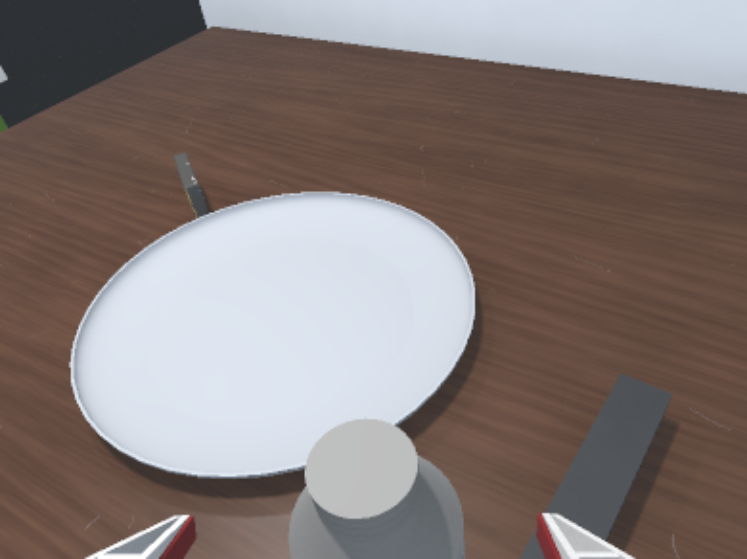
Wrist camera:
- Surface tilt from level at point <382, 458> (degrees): 0
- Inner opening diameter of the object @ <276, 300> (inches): 9.1
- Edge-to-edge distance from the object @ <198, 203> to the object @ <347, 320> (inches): 0.5
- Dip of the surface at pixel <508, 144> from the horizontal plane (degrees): 0
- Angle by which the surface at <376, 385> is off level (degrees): 7
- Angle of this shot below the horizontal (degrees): 40
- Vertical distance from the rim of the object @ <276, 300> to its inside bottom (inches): 0.6
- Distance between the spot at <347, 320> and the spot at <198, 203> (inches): 6.4
